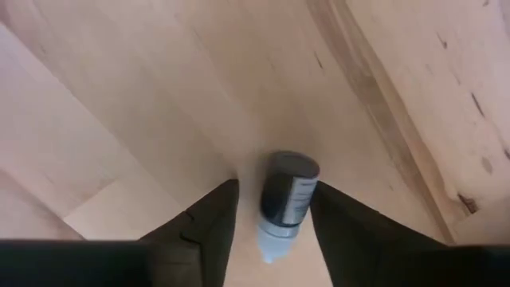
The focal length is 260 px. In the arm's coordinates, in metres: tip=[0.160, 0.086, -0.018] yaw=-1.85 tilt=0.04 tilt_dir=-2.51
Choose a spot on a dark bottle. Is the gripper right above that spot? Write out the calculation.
Dark bottle: at (284, 202)
Where the gripper would land: (277, 189)
Error right in the picture ~ 0.001 m
Error up in the picture ~ 0.003 m
Picture right, in the arm's axes = (cos(yaw), sin(yaw)) = (cos(-1.85), sin(-1.85)) = (-0.276, -0.961)
Picture up, in the arm's axes = (-sin(yaw), cos(yaw)) = (0.961, -0.276)
Move = error right * picture right + error up * picture up = 0.001 * (-0.276, -0.961) + 0.003 * (0.961, -0.276) = (0.003, -0.002) m
New position = tip + move = (0.160, 0.086) + (0.003, -0.002) = (0.163, 0.084) m
Distance to move = sqrt(0.003**2 + (-0.002)**2) = 0.004 m
Lined up (within 0.02 m)? 0.004 < 0.02, so yes
